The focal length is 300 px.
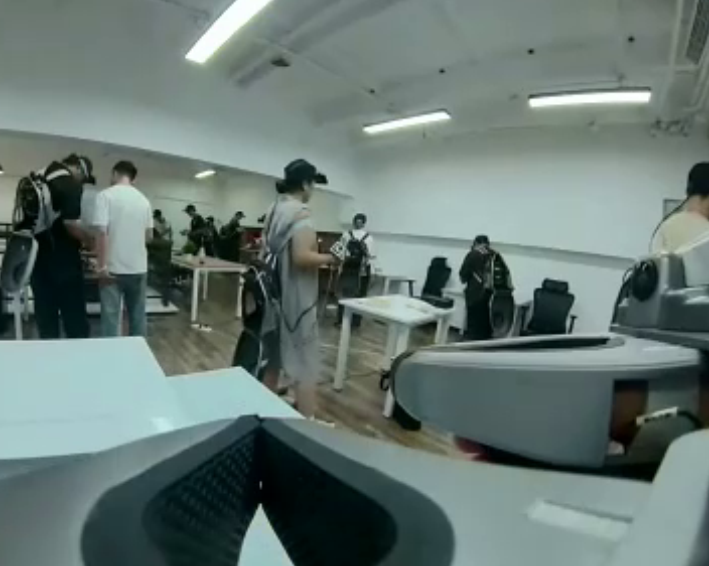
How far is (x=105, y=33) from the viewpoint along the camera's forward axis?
2.130 metres

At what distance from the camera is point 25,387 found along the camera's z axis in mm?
180

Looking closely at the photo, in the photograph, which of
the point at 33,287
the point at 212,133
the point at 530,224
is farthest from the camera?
the point at 530,224

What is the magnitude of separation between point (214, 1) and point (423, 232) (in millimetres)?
4535

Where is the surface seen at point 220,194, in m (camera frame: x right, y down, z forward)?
(-2.517, -1.742, 5.316)

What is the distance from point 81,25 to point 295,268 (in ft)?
12.803

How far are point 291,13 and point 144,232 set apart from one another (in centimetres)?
270.3

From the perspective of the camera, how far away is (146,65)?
264.5 centimetres

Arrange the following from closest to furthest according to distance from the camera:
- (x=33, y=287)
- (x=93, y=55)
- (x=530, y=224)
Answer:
(x=33, y=287) < (x=93, y=55) < (x=530, y=224)

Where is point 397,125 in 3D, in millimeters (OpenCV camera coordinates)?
(663, -2096, 3951)

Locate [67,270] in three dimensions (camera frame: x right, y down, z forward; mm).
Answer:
(-1992, -73, 1524)

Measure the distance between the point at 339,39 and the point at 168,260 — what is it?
351.2 centimetres

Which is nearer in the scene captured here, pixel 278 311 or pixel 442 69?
pixel 278 311

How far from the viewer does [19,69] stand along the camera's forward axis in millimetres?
1503

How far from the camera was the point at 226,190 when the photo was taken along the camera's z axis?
5303 mm

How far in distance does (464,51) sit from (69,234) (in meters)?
4.236

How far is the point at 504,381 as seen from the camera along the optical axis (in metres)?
0.094

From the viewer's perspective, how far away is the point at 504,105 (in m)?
3.937

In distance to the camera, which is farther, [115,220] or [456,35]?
[456,35]

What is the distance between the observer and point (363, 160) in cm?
600.1

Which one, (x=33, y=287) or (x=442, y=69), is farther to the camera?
(x=442, y=69)

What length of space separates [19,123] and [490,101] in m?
5.849

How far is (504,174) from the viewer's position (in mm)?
4596
